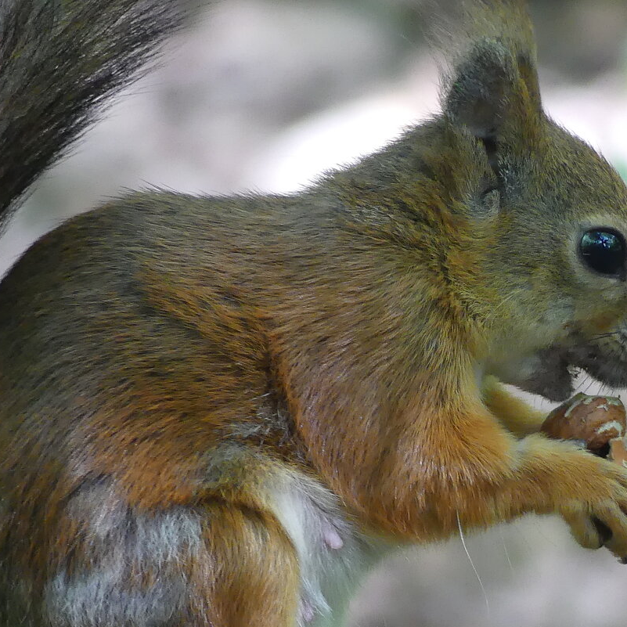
Prompt: Say the depth of the nut. Reply in plain English.
Response: The range from the camera to the nut is 24.7 centimetres.

